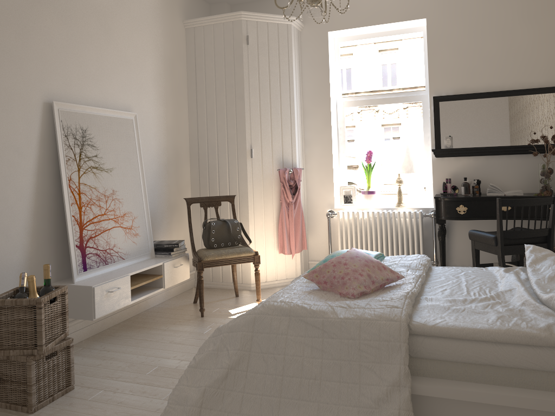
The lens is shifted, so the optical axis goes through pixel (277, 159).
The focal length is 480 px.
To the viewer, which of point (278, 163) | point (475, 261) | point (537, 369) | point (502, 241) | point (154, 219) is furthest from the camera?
point (278, 163)

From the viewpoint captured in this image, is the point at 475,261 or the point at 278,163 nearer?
the point at 475,261

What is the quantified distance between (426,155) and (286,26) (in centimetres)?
187

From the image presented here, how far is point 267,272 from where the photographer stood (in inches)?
177

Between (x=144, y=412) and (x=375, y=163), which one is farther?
(x=375, y=163)

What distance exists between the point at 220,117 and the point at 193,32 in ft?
2.92

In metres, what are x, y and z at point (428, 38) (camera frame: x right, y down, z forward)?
(1.42, -1.14, 4.49)

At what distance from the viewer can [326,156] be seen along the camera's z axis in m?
4.84

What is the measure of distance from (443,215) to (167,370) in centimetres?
256

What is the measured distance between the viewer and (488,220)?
4306mm

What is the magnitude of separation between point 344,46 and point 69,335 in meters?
3.68

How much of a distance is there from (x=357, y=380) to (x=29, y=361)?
1.55 meters

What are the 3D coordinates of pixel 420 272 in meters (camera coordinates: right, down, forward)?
(0.78, 0.61, 2.61)

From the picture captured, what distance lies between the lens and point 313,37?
4887 mm

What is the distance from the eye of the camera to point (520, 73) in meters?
4.22

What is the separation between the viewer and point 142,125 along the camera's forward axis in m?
3.98

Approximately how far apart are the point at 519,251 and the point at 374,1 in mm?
2655

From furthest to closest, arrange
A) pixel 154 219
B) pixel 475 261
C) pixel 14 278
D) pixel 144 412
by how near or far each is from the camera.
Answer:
pixel 154 219 → pixel 475 261 → pixel 14 278 → pixel 144 412

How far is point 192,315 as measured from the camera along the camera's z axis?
3719 mm

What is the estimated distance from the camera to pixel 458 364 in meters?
1.86

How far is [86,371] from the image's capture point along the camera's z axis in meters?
2.74

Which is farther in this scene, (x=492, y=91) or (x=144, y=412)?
(x=492, y=91)

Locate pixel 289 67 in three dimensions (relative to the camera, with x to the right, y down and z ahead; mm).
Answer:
(118, -899, 4646)
